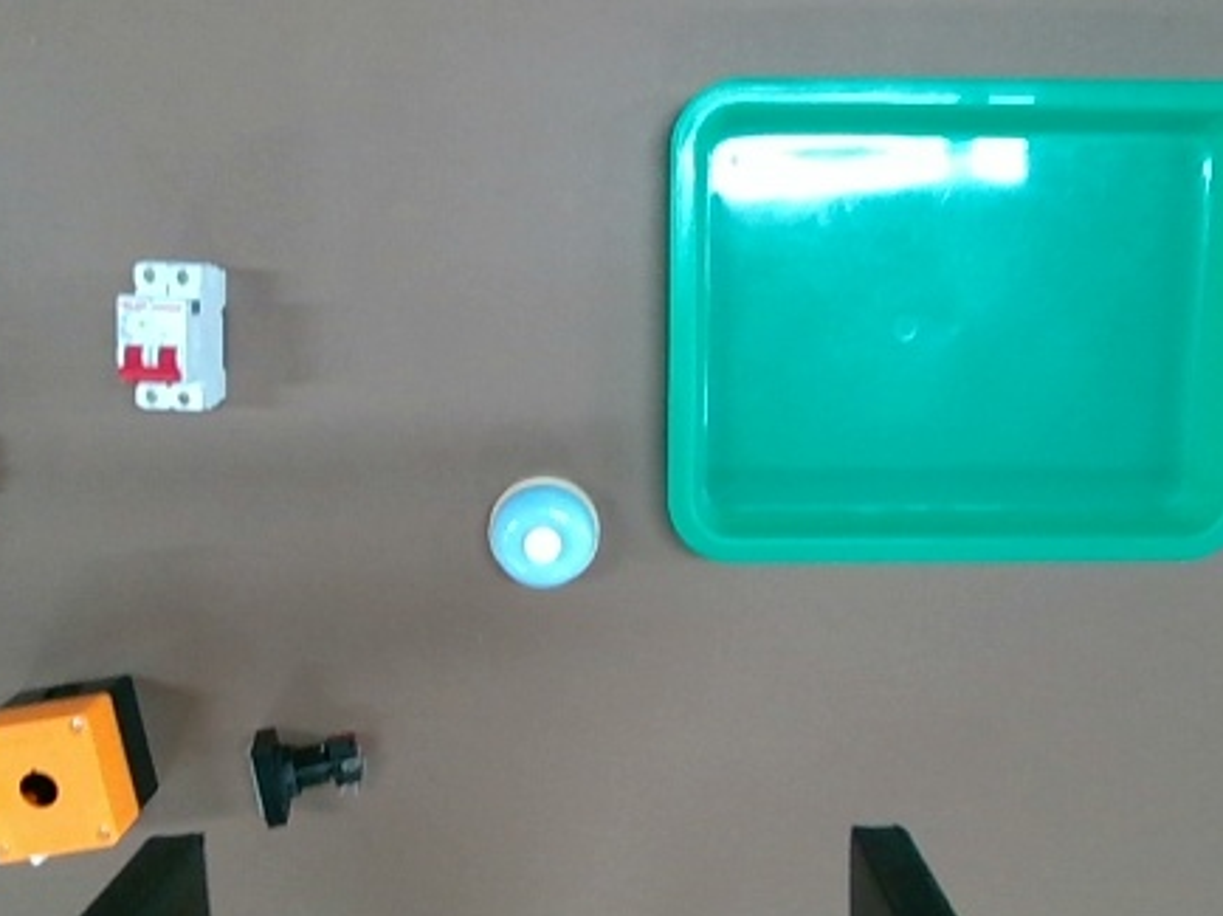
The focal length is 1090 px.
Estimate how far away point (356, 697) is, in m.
0.662
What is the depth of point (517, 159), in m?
0.609
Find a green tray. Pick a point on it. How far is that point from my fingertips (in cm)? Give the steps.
Where the fingertips would meet: pixel (529, 849), depth ≈ 16.4 cm
Green tray: pixel (973, 305), depth ≈ 62.3 cm
Forward = object depth − fingertip depth = 62.3 − 16.4 = 45.9 cm
Right of the fingertips ≈ 22.4 cm
Down from the fingertips ≈ -14.4 cm
Distance = √(forward² + right² + down²) = √(45.9² + 22.4² + (-14.4)²) = 53.1 cm
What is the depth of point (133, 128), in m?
0.605
